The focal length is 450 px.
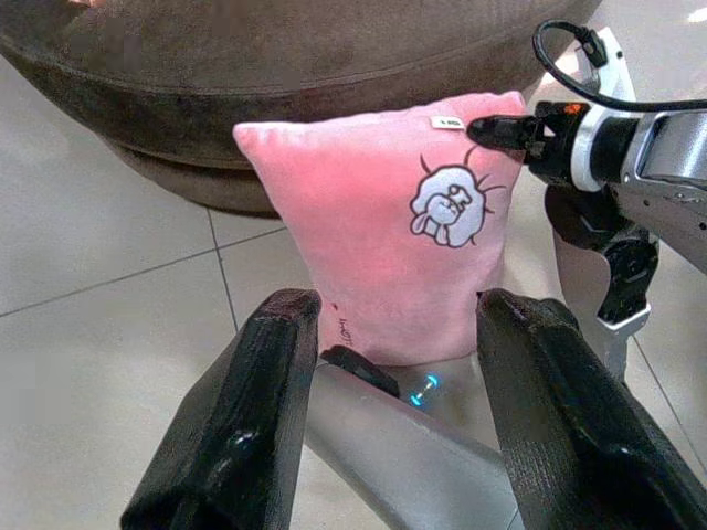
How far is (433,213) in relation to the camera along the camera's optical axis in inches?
16.35

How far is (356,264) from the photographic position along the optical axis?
0.461m

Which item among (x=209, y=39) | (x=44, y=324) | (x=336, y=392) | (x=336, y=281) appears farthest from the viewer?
(x=44, y=324)

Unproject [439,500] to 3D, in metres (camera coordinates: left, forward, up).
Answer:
(-0.039, 0.218, -0.114)

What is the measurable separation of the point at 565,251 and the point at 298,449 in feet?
1.494

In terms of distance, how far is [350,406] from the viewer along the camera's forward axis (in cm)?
28.4

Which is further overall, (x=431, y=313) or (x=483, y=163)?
(x=431, y=313)

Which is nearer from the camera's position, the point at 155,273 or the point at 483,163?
the point at 483,163

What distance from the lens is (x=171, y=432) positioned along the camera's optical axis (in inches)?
2.51

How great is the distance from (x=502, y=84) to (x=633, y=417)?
49.5 centimetres

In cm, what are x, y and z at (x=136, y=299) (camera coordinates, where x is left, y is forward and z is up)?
(34.3, 69.5, -5.3)

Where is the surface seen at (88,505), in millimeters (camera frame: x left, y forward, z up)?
(359, 597, -320)

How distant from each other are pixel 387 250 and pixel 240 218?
1.211ft

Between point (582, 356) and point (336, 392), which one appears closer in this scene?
point (582, 356)

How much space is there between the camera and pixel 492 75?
46.3 centimetres

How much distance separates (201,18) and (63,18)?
0.415 ft

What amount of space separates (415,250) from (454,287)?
0.072 meters

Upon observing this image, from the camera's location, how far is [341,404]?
290 mm

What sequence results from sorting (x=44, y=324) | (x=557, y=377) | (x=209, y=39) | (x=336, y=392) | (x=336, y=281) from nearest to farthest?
(x=557, y=377) < (x=336, y=392) < (x=209, y=39) < (x=336, y=281) < (x=44, y=324)

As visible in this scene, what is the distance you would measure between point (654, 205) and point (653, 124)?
6.2 centimetres

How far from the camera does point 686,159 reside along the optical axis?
275mm

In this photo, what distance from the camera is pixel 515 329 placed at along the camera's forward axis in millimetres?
81

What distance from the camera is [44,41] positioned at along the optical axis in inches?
15.87
